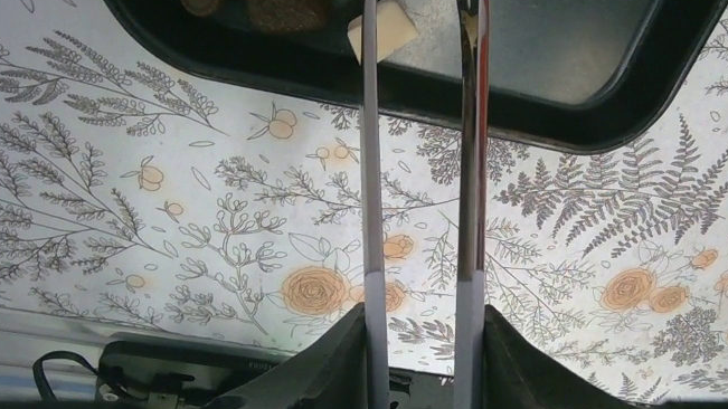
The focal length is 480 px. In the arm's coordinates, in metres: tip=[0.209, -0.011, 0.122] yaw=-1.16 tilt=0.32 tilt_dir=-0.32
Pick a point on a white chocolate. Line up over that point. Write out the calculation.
White chocolate: at (396, 27)
Where the gripper would land: (426, 308)
Gap right in the image ≈ 0.008 m (measured parallel to the ground, though from here the point appears left of the landing spot)
Gap up in the image ≈ 0.063 m
Image right, in the arm's axes = (cos(yaw), sin(yaw)) = (cos(-1.16), sin(-1.16)) = (0.399, -0.917)
Image up, in the arm's axes = (-sin(yaw), cos(yaw)) = (0.917, 0.399)
Move = gap right · image right + gap up · image up = 0.008 · (0.399, -0.917) + 0.063 · (0.917, 0.399) = (0.061, 0.018) m
New position = tip + move = (0.209, -0.011) + (0.061, 0.018) = (0.270, 0.007) m
Distance to move = √(0.061² + 0.018²) = 0.064 m
Lined up to begin with (within 0.02 m)? 0.064 ≥ 0.02, so no
